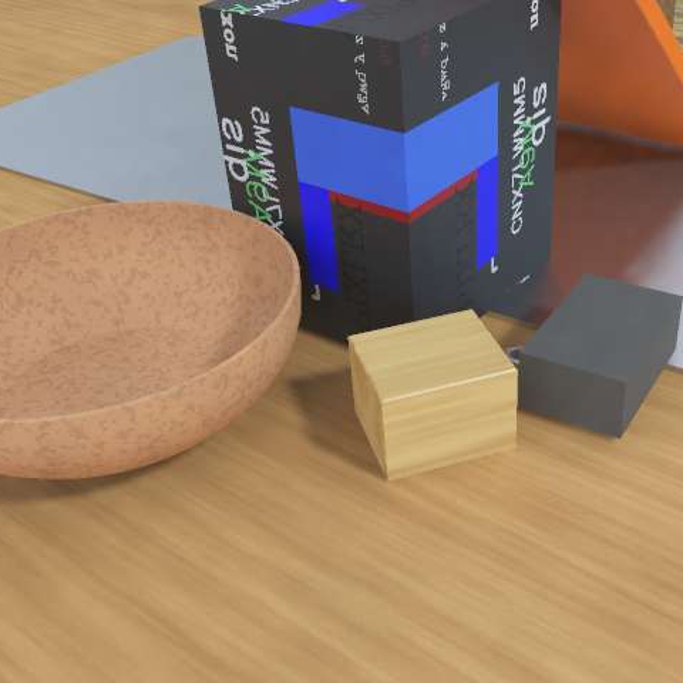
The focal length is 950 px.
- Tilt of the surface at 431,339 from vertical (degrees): 90 deg
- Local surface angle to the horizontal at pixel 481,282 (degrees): 90 deg
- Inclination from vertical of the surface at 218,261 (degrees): 27 deg
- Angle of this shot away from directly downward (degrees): 56 deg
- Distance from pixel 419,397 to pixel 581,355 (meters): 0.05 meters
